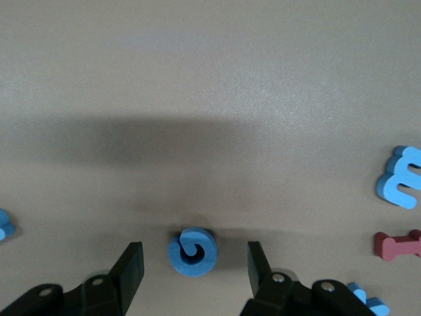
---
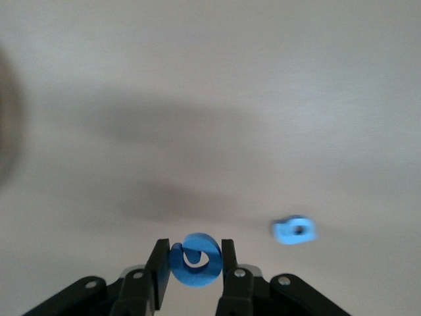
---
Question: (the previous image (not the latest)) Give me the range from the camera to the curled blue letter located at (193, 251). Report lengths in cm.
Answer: 16.4cm.

